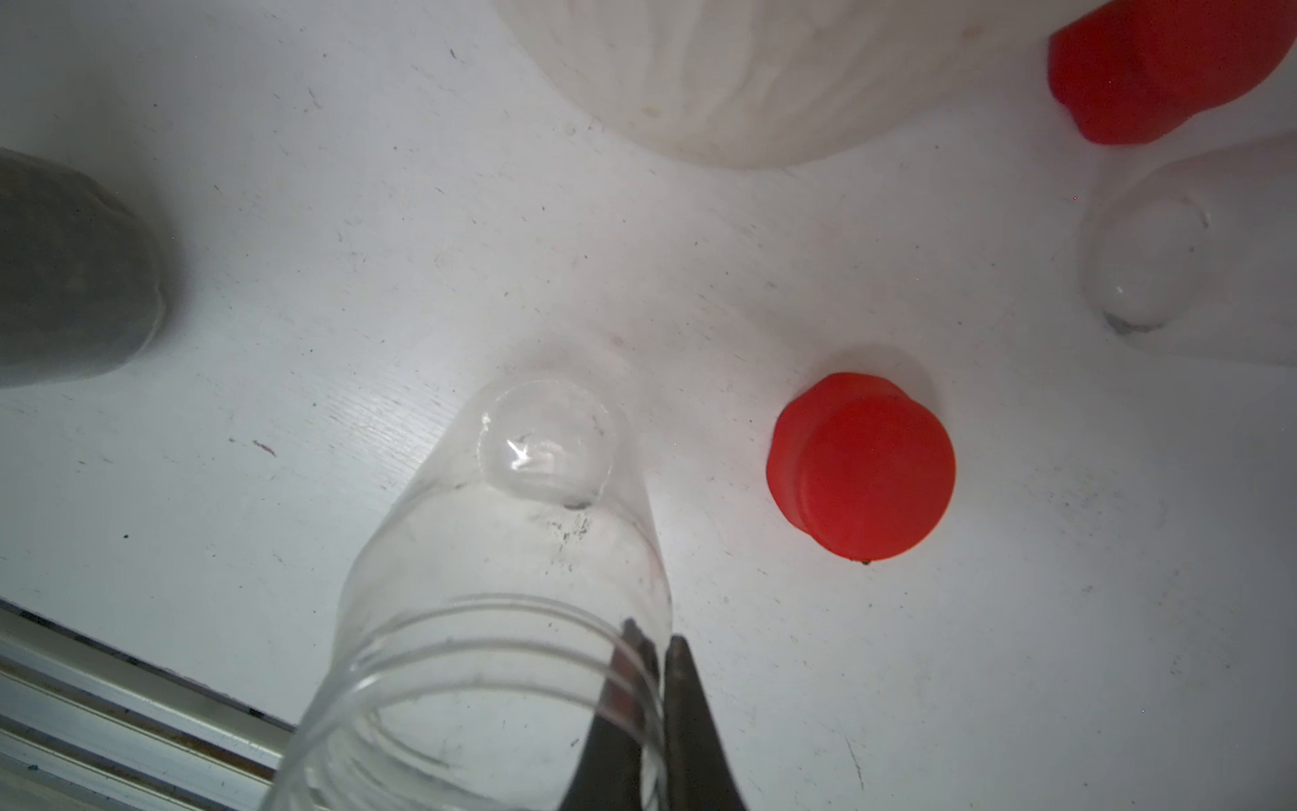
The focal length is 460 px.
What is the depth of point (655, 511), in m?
0.207
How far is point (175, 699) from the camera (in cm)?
21.5
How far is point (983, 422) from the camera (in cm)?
20.6
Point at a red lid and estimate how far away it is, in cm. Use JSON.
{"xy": [862, 454], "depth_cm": 17.4}
